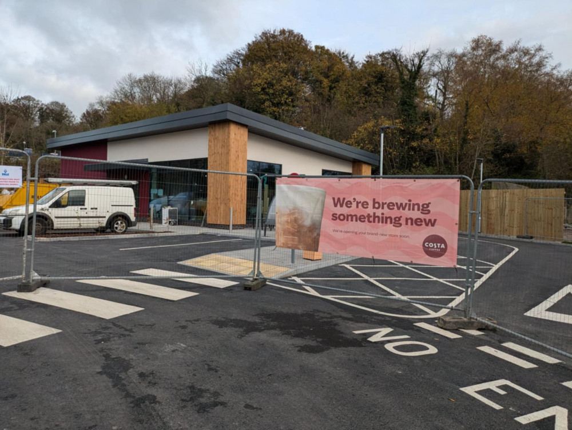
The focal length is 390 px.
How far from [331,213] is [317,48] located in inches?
1675

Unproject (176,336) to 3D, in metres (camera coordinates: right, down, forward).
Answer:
(-1.29, 1.44, 4.54)

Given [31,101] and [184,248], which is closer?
[184,248]

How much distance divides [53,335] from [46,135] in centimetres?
4715

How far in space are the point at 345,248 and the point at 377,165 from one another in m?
28.2

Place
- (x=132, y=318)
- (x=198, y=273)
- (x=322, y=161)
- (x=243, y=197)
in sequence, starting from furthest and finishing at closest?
(x=322, y=161), (x=243, y=197), (x=198, y=273), (x=132, y=318)

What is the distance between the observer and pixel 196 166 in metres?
20.5

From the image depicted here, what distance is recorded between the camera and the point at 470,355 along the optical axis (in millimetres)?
4301

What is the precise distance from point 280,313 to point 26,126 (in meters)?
43.9

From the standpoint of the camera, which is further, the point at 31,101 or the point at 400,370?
the point at 31,101

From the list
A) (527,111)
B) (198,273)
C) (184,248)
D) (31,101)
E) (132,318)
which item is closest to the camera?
(132,318)

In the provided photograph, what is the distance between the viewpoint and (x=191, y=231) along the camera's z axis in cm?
1208

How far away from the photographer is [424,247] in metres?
5.75

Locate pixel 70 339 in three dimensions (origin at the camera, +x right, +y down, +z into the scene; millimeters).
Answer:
(-2424, 1403, 4336)

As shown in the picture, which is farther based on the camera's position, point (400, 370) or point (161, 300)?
point (161, 300)

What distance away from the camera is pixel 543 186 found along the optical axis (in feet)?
64.7

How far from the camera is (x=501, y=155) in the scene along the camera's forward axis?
36562 millimetres

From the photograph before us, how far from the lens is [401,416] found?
9.84ft

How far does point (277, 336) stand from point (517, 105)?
3687cm

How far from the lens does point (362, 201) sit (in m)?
6.20

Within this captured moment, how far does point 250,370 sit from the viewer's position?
12.2 feet

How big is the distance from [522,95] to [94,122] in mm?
47676

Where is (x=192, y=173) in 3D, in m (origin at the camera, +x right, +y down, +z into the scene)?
(-3.20, -1.43, 13.19)
